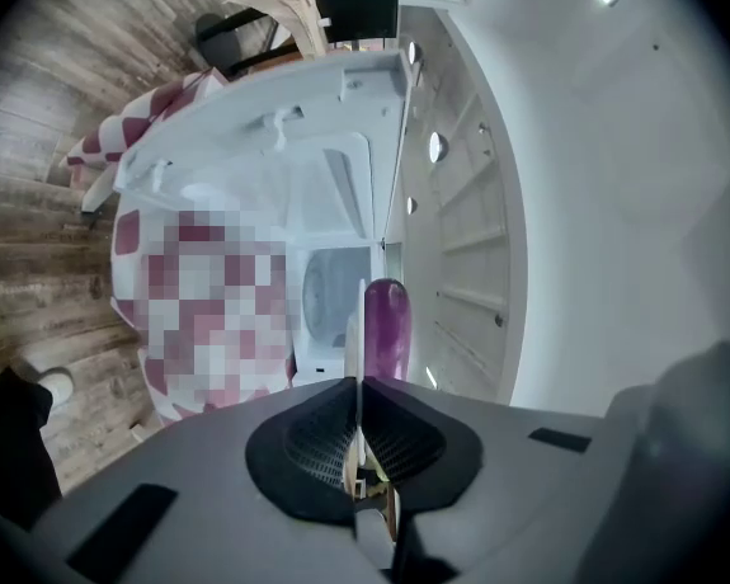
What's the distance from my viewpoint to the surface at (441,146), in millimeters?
Approx. 2563 millimeters
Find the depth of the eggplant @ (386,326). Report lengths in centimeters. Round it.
Approx. 15 centimeters
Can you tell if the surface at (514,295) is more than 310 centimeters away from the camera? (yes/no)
No
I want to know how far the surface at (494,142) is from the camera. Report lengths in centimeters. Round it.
Approx. 125 centimeters
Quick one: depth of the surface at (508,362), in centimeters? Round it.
Approx. 144 centimeters
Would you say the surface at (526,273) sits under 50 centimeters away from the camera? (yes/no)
No
